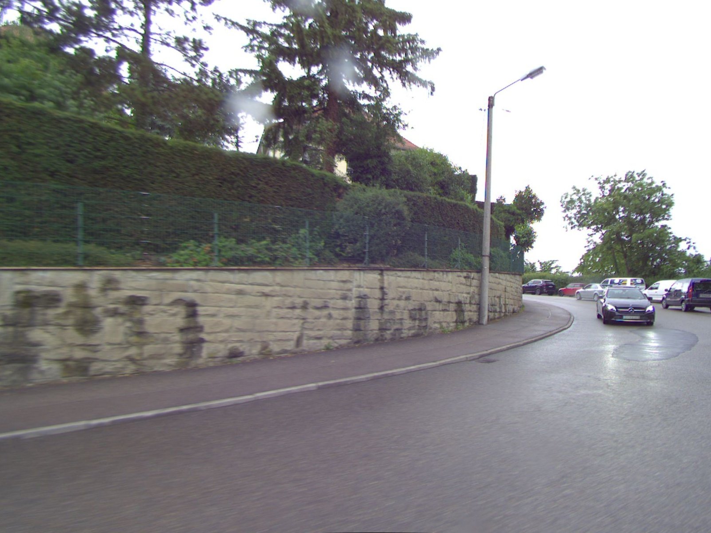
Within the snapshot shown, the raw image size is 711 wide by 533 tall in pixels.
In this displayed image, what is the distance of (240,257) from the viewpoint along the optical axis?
30.2ft

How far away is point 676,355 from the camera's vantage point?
8.96 meters

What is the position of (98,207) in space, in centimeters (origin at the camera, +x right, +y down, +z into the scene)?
(-456, -100, 807)

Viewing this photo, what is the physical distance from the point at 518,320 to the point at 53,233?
46.6ft

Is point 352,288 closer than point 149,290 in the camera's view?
No

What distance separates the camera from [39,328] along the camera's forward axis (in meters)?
6.99

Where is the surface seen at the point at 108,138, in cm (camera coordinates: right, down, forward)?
(-446, -221, 819)

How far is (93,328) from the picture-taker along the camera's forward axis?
736 cm

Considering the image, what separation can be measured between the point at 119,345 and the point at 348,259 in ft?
18.5

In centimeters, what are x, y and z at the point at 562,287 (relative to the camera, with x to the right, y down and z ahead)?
(2236, 217, 4611)

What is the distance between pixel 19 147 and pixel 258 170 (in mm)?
4057

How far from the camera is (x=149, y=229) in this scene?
8.48 metres

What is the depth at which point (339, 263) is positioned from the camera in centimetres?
1108

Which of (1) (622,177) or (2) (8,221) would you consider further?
(1) (622,177)

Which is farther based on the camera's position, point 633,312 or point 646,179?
point 646,179

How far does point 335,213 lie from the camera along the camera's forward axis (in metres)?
11.0

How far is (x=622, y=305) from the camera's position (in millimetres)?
16851

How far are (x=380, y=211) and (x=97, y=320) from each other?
6986 millimetres

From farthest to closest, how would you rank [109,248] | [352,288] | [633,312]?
[633,312], [352,288], [109,248]

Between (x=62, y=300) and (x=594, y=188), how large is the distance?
161 ft

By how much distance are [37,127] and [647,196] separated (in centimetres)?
4652

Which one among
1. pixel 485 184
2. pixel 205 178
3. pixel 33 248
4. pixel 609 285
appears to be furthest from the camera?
pixel 609 285

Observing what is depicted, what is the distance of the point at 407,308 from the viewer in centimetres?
1208
